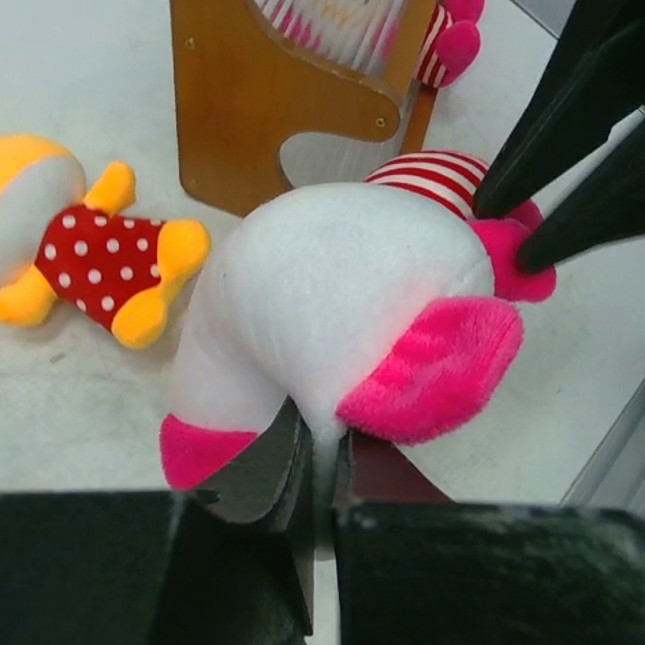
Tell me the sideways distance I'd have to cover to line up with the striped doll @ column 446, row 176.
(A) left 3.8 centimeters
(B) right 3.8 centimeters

(B)

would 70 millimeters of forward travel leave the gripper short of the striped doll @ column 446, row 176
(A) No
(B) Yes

(B)

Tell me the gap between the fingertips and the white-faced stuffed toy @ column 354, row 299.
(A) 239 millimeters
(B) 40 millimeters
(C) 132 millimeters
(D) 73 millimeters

(B)

